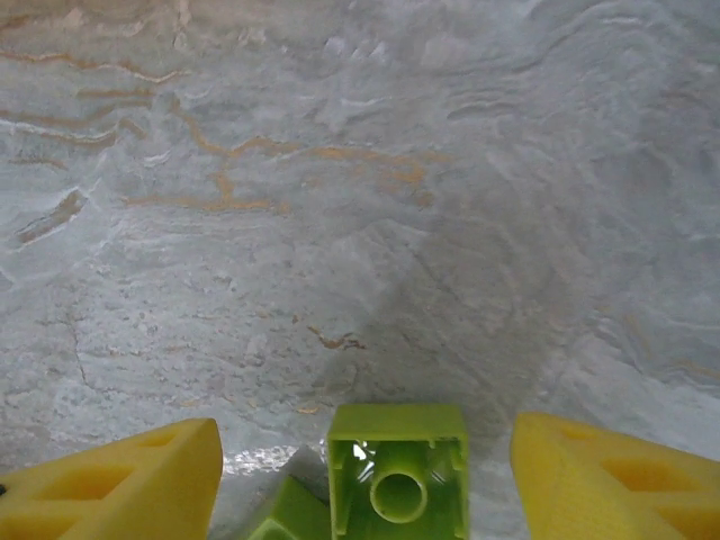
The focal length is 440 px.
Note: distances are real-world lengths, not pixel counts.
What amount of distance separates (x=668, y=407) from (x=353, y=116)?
113 mm

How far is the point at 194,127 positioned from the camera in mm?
120

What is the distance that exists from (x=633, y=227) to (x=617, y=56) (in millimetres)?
43

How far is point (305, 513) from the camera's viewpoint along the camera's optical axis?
116mm

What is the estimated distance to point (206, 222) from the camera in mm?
122

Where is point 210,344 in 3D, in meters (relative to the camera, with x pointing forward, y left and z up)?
(0.125, 0.043, -0.021)

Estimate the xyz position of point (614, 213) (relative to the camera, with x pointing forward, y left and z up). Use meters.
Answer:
(0.112, -0.065, 0.015)

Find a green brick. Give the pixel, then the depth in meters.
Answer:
(397, 473), 0.101 meters

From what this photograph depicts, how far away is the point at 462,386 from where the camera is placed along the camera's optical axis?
119 millimetres

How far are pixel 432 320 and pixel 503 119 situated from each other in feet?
0.18

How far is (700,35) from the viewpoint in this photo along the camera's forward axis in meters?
0.11

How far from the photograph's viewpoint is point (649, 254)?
4.39 inches

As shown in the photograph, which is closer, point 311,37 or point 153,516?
point 153,516

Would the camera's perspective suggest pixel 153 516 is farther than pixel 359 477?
No

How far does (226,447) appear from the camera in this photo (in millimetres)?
127

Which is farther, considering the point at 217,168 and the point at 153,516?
the point at 217,168

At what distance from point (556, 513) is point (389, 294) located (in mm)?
62

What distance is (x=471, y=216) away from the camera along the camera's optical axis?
0.12 meters
